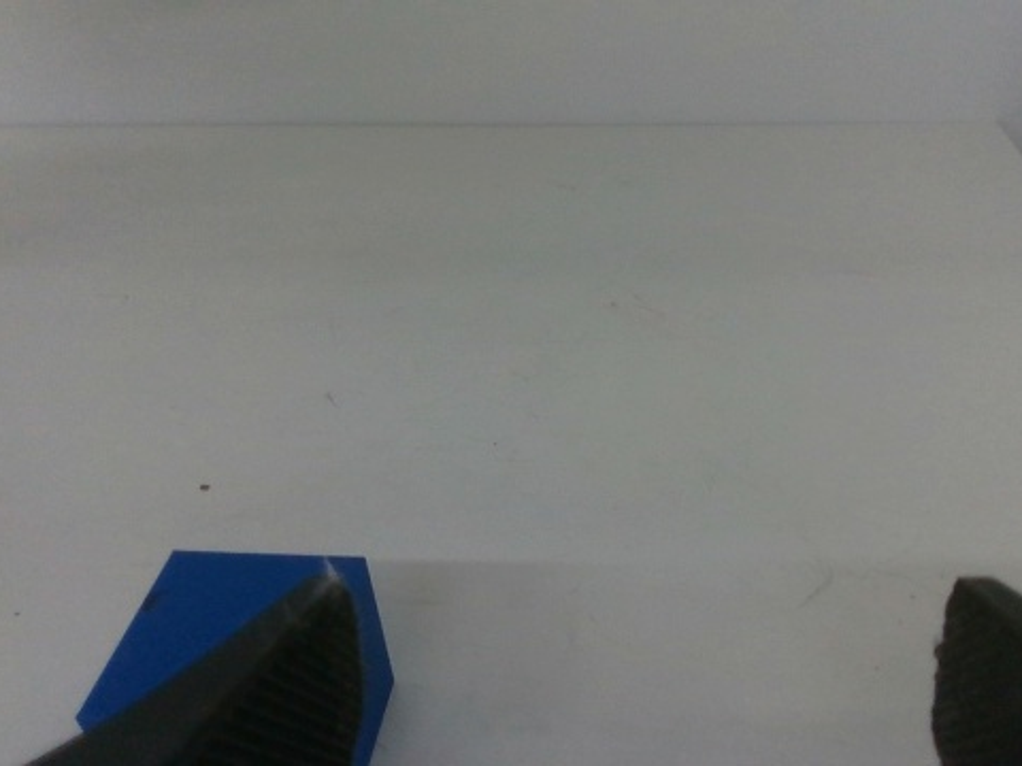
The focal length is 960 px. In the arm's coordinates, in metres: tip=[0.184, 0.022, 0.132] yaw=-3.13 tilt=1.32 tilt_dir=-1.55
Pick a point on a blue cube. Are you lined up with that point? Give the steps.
Blue cube: at (201, 605)
Where the gripper would land if lowered vertically: below the picture
Error right in the picture: about -0.106 m
Error up in the picture: about 0.087 m
Picture right, in the arm's axes = (cos(yaw), sin(yaw)) = (cos(-3.13), sin(-3.13)) = (-1.000, -0.012)
Picture up, in the arm's axes = (-sin(yaw), cos(yaw)) = (0.012, -1.000)
Move = error right * picture right + error up * picture up = -0.106 * (-1.000, -0.012) + 0.087 * (0.012, -1.000) = (0.107, -0.086) m
Target = tip + move = (0.184, 0.022) + (0.107, -0.086) = (0.291, -0.064) m
Length of the move = sqrt(0.107^2 + (-0.086)^2) = 0.137 m
Lined up (within 0.02 m)? 0.137 >= 0.02, so no
